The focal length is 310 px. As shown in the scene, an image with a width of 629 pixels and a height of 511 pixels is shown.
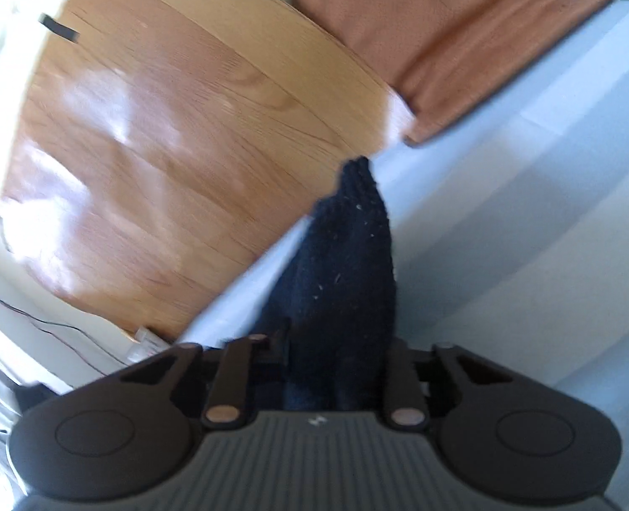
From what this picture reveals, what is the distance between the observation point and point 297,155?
394 millimetres

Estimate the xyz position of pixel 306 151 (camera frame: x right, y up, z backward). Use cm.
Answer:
(-1.0, 13.5, -38.9)

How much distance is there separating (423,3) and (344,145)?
0.701 feet

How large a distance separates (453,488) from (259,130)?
15.91 inches

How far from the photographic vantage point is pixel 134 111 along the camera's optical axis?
35.9cm

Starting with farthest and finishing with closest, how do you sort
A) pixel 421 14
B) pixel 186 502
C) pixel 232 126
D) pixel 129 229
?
pixel 129 229 → pixel 232 126 → pixel 421 14 → pixel 186 502

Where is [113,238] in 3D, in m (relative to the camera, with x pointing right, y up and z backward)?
(-0.366, 0.030, -0.483)

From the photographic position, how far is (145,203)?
44.6cm

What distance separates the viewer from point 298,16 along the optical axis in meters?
0.285

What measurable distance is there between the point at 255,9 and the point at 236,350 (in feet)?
1.234

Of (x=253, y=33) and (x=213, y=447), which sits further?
(x=253, y=33)

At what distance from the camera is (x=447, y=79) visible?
0.256 m

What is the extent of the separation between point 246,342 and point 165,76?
39.5cm

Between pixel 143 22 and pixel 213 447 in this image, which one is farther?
pixel 143 22

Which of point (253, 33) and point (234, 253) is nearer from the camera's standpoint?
point (253, 33)

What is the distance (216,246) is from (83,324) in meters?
0.550

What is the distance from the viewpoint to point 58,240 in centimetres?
48.9

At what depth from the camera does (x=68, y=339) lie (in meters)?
0.730

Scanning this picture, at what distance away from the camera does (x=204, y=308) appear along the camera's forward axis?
0.564 metres

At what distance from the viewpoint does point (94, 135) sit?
378 millimetres

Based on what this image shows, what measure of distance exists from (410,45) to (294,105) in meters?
0.161

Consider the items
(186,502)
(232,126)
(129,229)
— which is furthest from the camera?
(129,229)

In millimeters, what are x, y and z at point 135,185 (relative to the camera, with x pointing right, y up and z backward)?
(-282, 110, -427)
